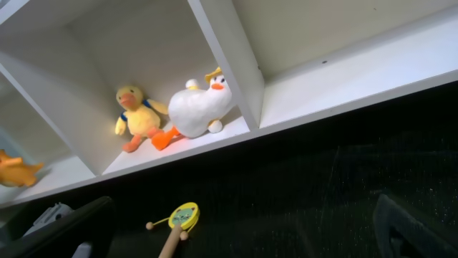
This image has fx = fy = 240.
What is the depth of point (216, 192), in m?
0.385
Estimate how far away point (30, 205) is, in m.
0.732
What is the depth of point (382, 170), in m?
0.281
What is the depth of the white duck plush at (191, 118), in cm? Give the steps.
Real size ≈ 7.5 cm
Opposite edges: (180, 91), (199, 135)
Size in pixels = √((199 - 180)² + (135 - 91)²) = 48 px
Distance from the camera = focal length · real size / size in pixels = 240 · 7.5 / 48 = 37.5 cm
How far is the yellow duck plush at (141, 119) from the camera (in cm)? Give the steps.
Real size ≈ 8.9 cm
Opposite edges: (118, 118), (160, 120)
Size in pixels = √((160 - 118)² + (120 - 118)²) = 42 px
Distance from the camera = focal length · real size / size in pixels = 240 · 8.9 / 42 = 50.9 cm
